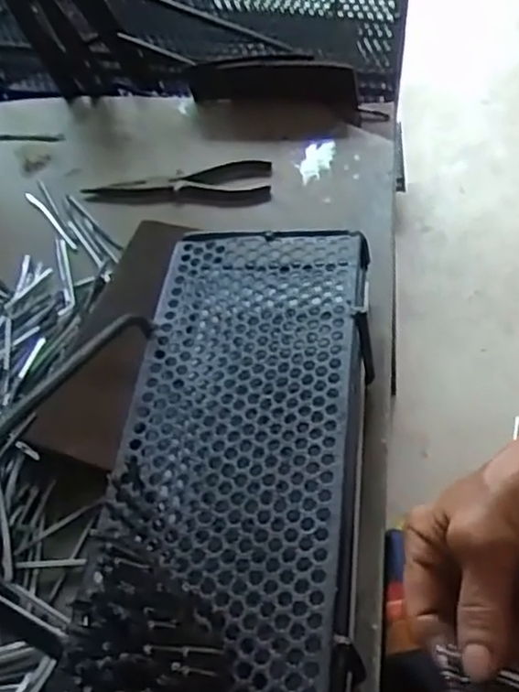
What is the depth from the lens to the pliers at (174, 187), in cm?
71.7
